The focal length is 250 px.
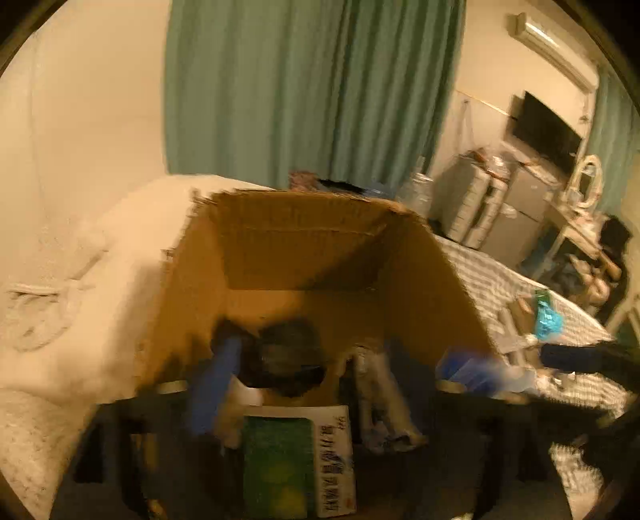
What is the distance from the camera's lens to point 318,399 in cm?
22.5

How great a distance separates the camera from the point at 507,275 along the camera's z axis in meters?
0.402

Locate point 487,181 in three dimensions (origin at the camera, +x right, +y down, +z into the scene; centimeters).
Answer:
(115.4, -60.9, 122.0)

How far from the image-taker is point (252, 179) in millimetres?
1078

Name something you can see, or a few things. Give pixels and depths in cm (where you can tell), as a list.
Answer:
- open cardboard box [299, 247]: 27.5 cm
- pale fleecy blanket [79, 280]
- green-and-white carton [296, 459]

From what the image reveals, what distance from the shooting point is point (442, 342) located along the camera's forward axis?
0.185 metres

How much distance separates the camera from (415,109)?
4.822 feet

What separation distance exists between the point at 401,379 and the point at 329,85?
2.059 metres

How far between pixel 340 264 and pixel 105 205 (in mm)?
506

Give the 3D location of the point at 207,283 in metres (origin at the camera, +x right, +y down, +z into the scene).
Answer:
(-0.102, 0.008, 0.231)

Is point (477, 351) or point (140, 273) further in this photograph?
point (140, 273)

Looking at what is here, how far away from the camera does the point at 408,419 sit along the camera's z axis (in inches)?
2.41

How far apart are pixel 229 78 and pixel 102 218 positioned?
646 mm

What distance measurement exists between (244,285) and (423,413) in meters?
0.281

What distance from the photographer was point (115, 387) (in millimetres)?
196

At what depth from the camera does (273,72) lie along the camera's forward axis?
2.664 ft

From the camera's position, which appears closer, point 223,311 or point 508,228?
point 223,311

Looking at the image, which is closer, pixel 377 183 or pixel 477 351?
pixel 477 351
